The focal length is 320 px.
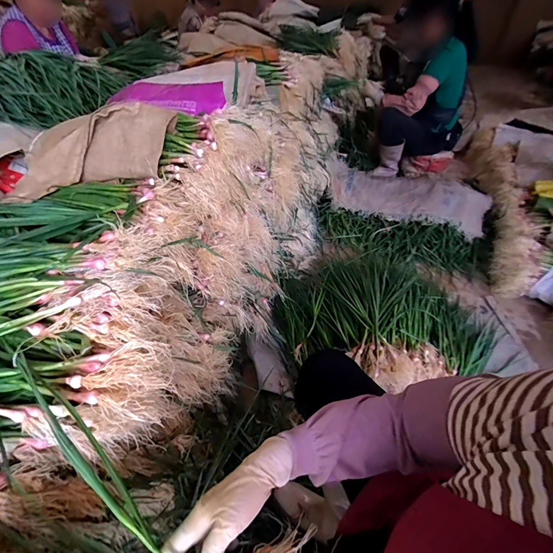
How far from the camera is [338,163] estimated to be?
72.44 inches

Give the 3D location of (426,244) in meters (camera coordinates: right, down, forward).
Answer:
(0.697, -0.148, 1.494)

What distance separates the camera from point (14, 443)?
0.43 meters

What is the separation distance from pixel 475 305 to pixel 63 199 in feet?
4.69

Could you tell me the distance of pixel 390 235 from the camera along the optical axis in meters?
1.52

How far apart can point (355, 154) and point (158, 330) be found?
190.6cm

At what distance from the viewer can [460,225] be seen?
156.0 centimetres

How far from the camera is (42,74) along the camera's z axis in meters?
1.04

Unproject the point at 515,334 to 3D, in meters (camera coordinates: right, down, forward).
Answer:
(0.911, 0.222, 1.229)

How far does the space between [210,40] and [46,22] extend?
0.98 m

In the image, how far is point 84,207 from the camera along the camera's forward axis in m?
0.64

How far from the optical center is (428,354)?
0.91 meters

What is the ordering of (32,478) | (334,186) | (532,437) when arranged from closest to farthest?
(532,437)
(32,478)
(334,186)

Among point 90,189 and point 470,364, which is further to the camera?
point 470,364

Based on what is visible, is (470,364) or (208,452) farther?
(470,364)

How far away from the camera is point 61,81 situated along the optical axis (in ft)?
3.42

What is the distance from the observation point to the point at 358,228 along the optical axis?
1556mm

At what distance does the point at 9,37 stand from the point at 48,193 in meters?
1.72

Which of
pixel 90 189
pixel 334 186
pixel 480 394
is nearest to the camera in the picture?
pixel 480 394

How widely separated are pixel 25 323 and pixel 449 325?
114.9 cm

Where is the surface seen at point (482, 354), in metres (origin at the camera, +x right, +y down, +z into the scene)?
(0.710, 0.268, 1.108)

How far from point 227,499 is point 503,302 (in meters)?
1.44
